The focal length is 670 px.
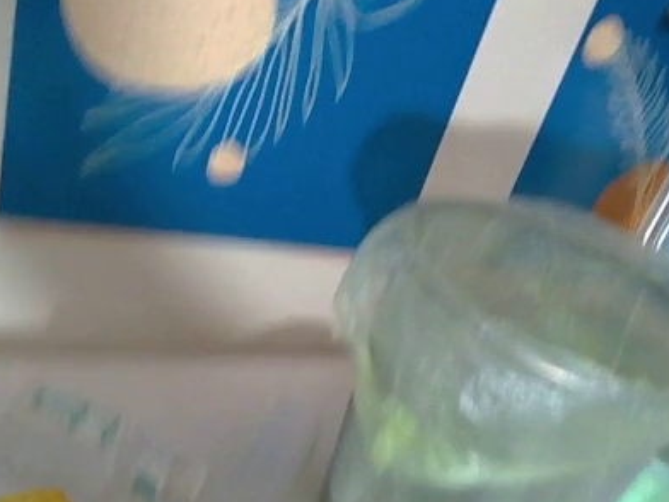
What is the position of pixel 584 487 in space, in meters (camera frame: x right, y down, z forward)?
(0.163, 0.155, 0.419)

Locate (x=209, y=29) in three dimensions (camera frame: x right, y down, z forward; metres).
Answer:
(-0.106, -0.190, 0.596)

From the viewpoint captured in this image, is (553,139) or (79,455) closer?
(79,455)

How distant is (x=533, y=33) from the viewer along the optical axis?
70.3 centimetres

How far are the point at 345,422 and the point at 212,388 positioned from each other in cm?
20.7

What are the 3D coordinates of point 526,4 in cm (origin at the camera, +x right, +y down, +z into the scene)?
(19.9, -25.5, 68.3)

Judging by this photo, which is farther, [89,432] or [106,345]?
[106,345]

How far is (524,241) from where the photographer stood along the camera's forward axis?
23.37 inches

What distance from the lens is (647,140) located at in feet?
2.761

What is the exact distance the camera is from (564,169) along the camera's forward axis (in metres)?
0.819

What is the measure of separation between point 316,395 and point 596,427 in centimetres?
41.1

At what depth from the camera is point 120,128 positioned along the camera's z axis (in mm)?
615

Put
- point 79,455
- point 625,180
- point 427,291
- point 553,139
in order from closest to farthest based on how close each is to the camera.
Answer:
point 427,291
point 79,455
point 553,139
point 625,180

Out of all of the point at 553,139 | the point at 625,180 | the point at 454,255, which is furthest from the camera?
the point at 625,180

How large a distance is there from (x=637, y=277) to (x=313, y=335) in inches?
15.52

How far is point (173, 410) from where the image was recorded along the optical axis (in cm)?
65.6

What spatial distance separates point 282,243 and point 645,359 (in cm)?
38.7

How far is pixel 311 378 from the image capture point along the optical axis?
0.761 meters

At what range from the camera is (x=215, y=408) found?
0.674 m

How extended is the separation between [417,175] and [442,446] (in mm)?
398

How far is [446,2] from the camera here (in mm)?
653

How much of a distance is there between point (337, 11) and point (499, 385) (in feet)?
1.316

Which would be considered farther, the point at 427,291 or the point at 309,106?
the point at 309,106
